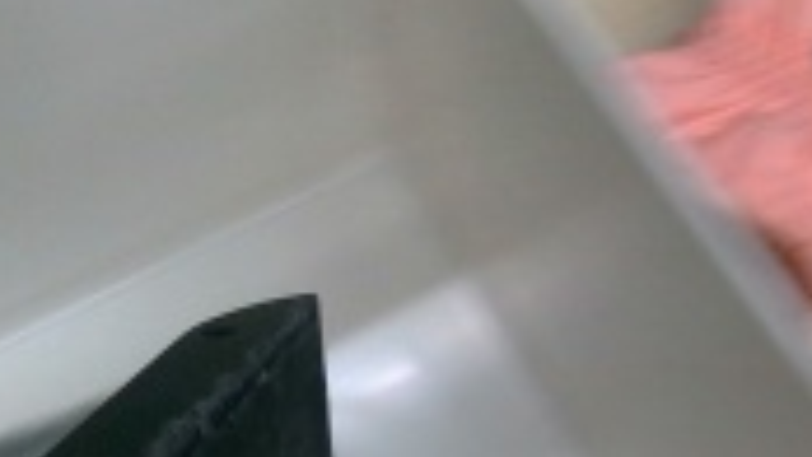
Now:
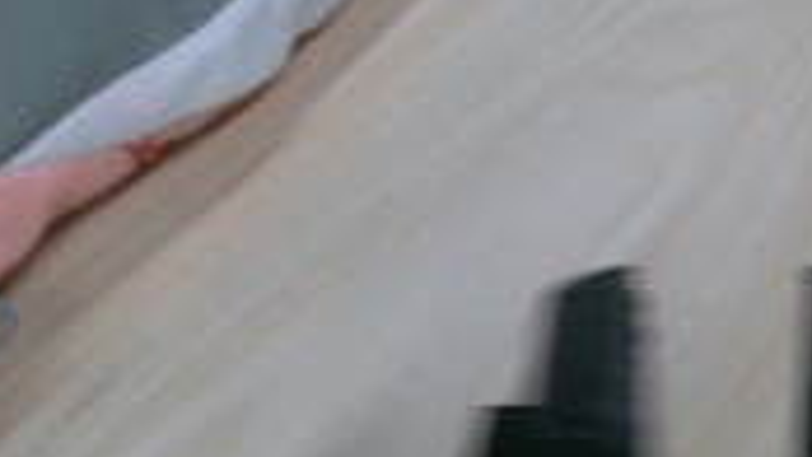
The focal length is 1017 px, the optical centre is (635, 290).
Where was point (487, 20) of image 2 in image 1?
out of view
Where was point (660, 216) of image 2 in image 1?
out of view
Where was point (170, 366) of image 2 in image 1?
out of view
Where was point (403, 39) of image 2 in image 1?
out of view
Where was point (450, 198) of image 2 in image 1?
out of view
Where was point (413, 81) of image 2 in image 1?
out of view
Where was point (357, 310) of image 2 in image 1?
out of view
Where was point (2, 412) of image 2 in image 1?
out of view
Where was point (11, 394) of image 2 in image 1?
out of view
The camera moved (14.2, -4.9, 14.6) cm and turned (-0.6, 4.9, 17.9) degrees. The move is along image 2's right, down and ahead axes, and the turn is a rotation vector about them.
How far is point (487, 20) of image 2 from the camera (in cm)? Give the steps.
Same point in image 1: out of view, so can't triangulate
Estimated depth ≈ 20.7 cm
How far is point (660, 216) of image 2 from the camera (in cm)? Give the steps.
Same point in image 1: out of view, so can't triangulate
Estimated depth ≈ 19.2 cm
